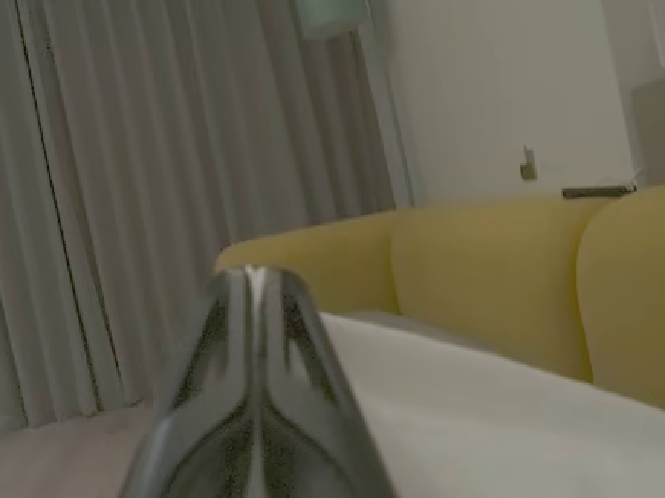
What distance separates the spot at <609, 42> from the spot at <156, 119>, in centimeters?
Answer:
218.1 cm
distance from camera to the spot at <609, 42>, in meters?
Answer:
1.739 m
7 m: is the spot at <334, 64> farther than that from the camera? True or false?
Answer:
false
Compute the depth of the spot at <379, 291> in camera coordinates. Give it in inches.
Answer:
104.8 in
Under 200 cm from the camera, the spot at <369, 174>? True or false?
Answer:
false
